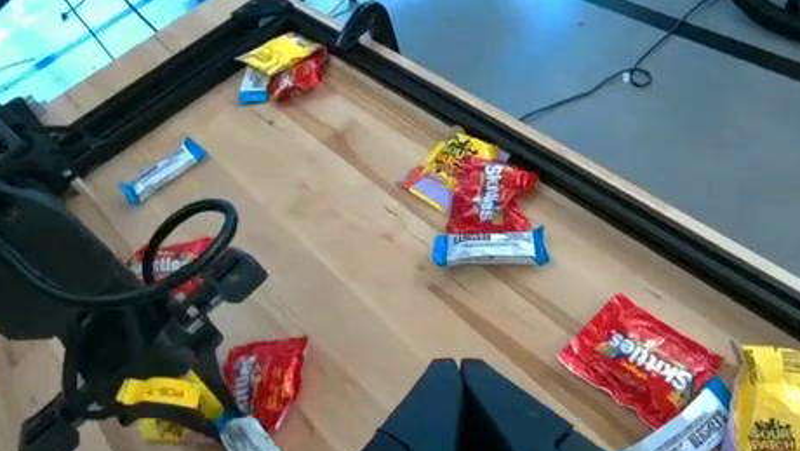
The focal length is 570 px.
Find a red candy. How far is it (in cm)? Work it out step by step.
Pixel: (626, 354)
Opposite edges: (588, 324), (693, 396)
Apparent size = √((693 − 588)² + (396 − 324)²) = 127 px
Physical size ≈ 8.1 cm
Depth = focal length × physical size / apparent size = 570 × 8.1 / 127 = 36.4 cm
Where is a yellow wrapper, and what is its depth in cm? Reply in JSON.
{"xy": [780, 413], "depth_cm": 33.3}
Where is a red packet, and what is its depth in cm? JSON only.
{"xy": [263, 370], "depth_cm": 43.7}
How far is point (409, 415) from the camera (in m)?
0.079
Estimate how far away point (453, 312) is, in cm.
44.0
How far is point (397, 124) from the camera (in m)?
0.567
